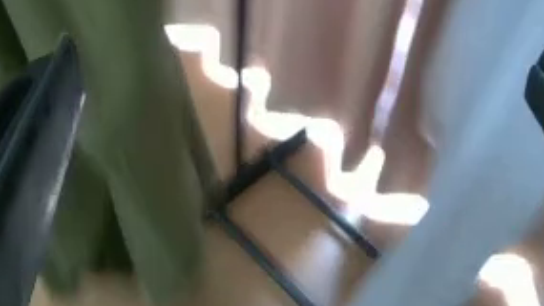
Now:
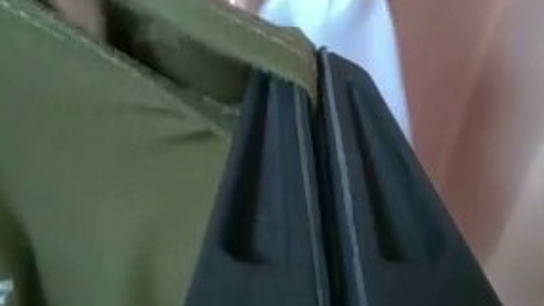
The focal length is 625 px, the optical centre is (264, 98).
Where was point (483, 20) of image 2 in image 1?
out of view
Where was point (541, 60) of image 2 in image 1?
out of view
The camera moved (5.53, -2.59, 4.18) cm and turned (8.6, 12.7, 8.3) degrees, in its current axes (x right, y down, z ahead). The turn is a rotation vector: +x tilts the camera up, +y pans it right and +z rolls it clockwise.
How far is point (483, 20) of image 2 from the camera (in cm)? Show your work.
In image 1: out of view, so can't triangulate
Estimated depth ≈ 62.6 cm
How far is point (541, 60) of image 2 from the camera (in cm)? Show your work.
In image 1: out of view, so can't triangulate
Estimated depth ≈ 62.7 cm
